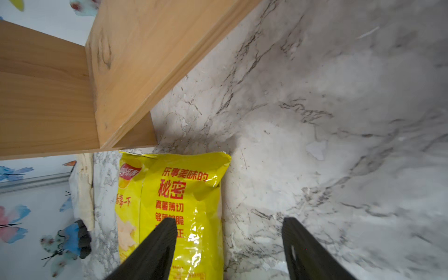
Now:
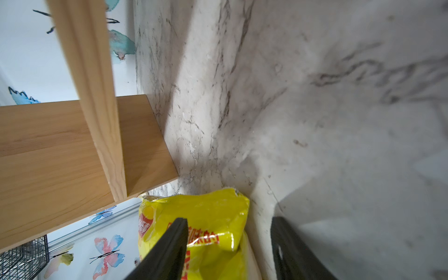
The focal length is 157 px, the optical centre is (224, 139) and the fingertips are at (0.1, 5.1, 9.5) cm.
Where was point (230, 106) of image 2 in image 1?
[230, 102]
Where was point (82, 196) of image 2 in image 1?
[69, 134]
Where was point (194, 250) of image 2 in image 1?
[191, 182]
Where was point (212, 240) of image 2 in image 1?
[202, 178]
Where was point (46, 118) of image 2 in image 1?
[38, 47]
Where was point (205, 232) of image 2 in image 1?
[199, 172]
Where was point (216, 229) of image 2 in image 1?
[207, 171]
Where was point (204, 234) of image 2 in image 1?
[199, 173]
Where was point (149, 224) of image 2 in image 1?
[137, 170]
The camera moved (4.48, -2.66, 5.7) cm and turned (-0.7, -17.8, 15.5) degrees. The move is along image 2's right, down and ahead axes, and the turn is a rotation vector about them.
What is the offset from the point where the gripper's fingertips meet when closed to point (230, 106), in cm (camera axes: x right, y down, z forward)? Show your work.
In image 1: (230, 102)
Lens distortion: small
With the camera's turn undone = (230, 102) rotated by (0.7, 17.8, -15.5) degrees = (269, 91)
Parallax in x = 269 - 230 = 39 px
Pixels from centre = 269 - 224 = 45 px
Depth = (focal length · move right - pixels from centre · move ahead) / parallax = (157 · 4.48 - 45 · 5.7) / 39 = (703.36 - 256.5) / 39 = 446.86 / 39 = 11.5 cm
Right of the camera ≈ 0.4 cm
Down from the camera ≈ -2.2 cm
From the fingertips = (right, down, depth) - fingertips = (0.4, -2.2, 11.5) - (0.1, 5.1, 9.5) = (0.3, -7.3, 2.0) cm
Between the fingers? no
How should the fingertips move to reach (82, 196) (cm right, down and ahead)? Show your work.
In image 1: (69, 134)
Lens distortion: small
With the camera's turn undone = (69, 134) rotated by (0.7, 17.8, -15.5) degrees = (147, 161)
Parallax in x = 147 - 82 = 65 px
Pixels from centre = 147 - 224 = -77 px
Depth = (focal length · move right - pixels from centre · move ahead) / parallax = (157 · 4.48 - (-77) · 5.7) / 65 = (703.36 - (-438.9)) / 65 = 1142.26 / 65 = 17.6 cm
Right of the camera ≈ -16.1 cm
Down from the camera ≈ 6.0 cm
From the fingertips = (right, down, depth) - fingertips = (-16.1, 6.0, 17.6) - (0.1, 5.1, 9.5) = (-16.2, 0.9, 8.1) cm
Between the fingers? no
